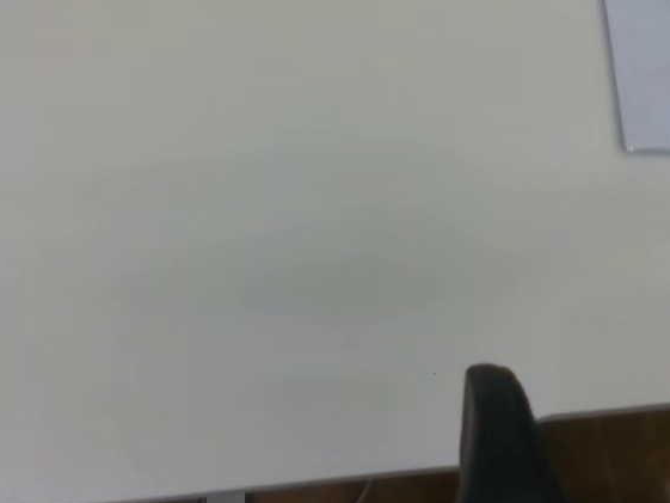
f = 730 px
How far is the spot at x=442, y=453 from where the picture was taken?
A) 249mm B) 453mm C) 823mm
B) 453mm
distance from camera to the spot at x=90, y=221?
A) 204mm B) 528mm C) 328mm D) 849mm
B) 528mm
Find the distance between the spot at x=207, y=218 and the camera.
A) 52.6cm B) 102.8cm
A) 52.6cm
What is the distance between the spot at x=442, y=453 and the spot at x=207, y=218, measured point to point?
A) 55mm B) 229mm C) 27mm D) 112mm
B) 229mm
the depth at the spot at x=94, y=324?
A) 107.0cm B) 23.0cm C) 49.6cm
C) 49.6cm
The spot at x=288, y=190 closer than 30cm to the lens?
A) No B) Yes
A) No
